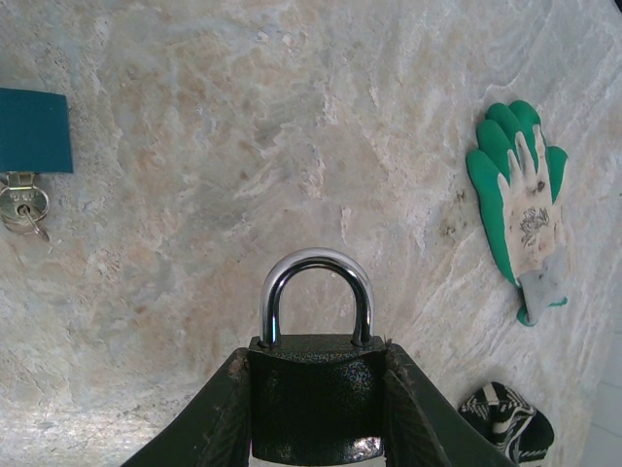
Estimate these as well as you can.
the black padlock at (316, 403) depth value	89 millimetres.
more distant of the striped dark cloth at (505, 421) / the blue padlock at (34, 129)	The striped dark cloth.
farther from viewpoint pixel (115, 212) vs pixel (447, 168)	Pixel (447, 168).
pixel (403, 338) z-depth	307 millimetres.
